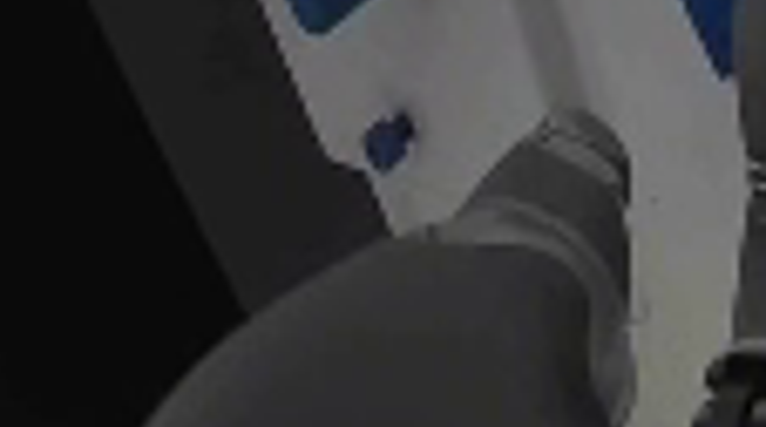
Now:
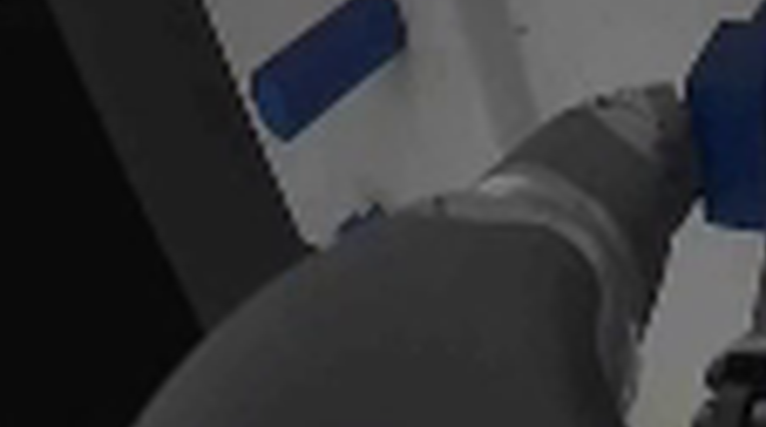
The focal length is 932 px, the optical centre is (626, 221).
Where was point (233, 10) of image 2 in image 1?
out of view
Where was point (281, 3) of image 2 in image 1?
out of view
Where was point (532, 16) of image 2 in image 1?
out of view
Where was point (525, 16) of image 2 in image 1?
out of view
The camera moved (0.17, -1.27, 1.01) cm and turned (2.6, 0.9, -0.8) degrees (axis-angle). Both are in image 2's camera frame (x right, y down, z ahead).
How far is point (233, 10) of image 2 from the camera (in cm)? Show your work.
Match in image 1: out of view, so can't triangulate
Estimated depth ≈ 28.5 cm
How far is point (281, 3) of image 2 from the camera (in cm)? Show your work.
Match in image 1: out of view, so can't triangulate
Estimated depth ≈ 26.0 cm
